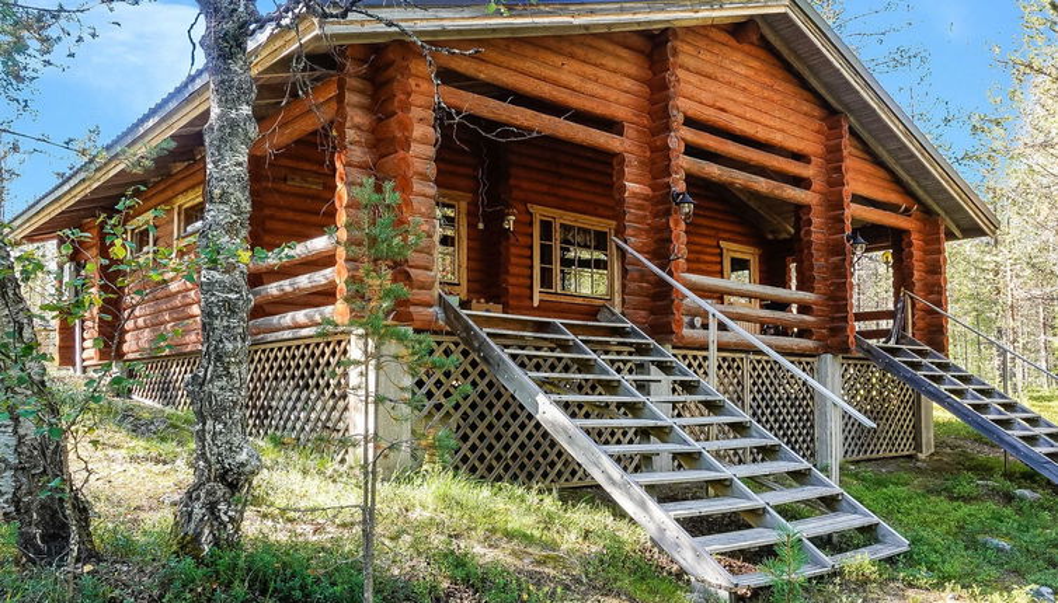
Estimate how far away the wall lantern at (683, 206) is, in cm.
883.6
